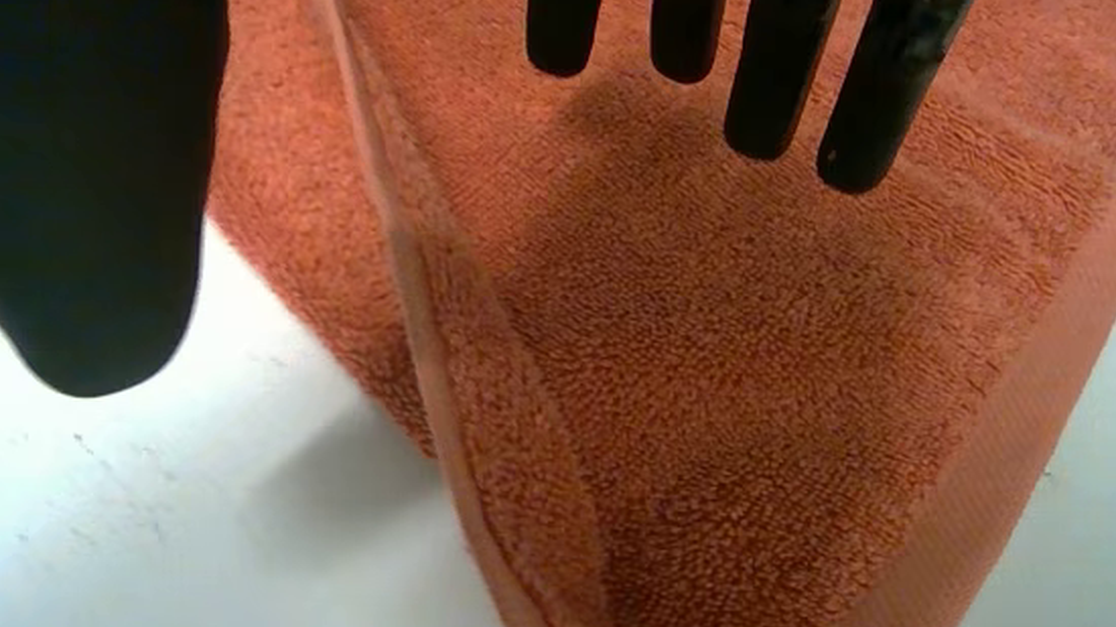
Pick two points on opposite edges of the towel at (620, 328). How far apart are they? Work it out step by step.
Actual size ≈ 18.9 cm
Edges: (311, 325), (1107, 335)
Size in pixels = √((1107 - 311)² + (335 - 325)²) = 796 px
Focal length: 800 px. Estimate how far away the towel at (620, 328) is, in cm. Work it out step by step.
Distance from the camera = focal length × actual size / size in pixels = 800 × 18.9 / 796 = 19.0 cm
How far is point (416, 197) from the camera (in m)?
0.199
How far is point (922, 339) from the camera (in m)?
0.188
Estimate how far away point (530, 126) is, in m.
0.215
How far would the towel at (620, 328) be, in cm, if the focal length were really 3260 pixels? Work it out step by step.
Distance from the camera = focal length × actual size / size in pixels = 3260 × 18.9 / 796 = 77.4 cm
